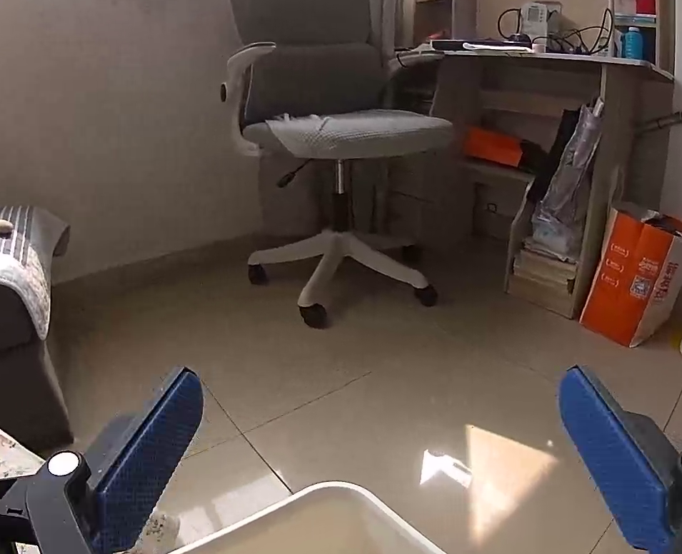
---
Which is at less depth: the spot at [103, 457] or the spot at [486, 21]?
The spot at [103, 457]

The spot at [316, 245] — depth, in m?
1.32 meters

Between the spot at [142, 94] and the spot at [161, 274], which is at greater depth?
The spot at [161, 274]

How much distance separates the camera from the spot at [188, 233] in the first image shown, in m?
1.38 meters

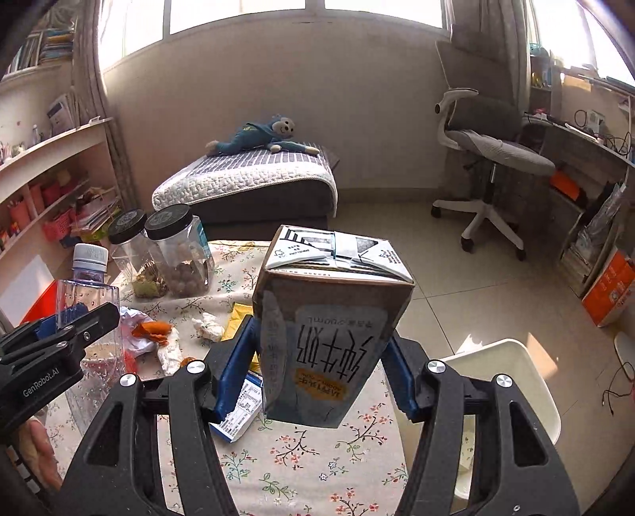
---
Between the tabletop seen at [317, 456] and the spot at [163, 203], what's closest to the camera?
The tabletop seen at [317, 456]

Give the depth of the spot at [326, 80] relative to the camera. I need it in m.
0.96 meters

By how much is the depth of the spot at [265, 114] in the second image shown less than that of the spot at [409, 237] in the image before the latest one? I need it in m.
0.50 meters

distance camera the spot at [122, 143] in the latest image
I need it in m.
0.95 meters

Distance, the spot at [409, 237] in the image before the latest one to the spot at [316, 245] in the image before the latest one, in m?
0.38 meters

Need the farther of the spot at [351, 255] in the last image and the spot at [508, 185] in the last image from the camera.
The spot at [508, 185] in the last image

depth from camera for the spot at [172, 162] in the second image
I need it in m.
1.10 meters

